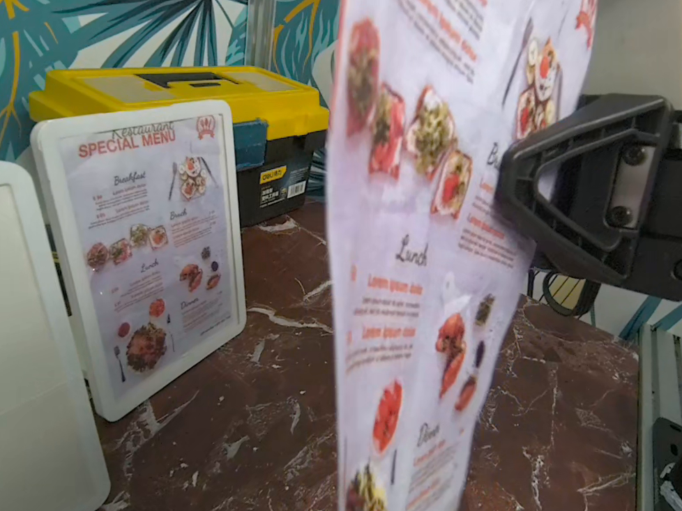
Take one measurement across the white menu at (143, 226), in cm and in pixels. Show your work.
Actual size ≈ 21.9 cm
Endpoints: (129, 111), (163, 385)
Size in the image = √((163 - 129)² + (385 - 111)²) = 276 px
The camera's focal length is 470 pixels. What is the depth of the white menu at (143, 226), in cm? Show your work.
Distance = focal length × actual size / size in the image = 470 × 21.9 / 276 = 37.3 cm
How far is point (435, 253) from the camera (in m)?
0.119
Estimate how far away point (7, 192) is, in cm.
24.9
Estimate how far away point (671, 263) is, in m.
0.173
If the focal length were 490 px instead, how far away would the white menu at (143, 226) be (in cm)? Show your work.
Distance = focal length × actual size / size in the image = 490 × 21.9 / 276 = 38.9 cm
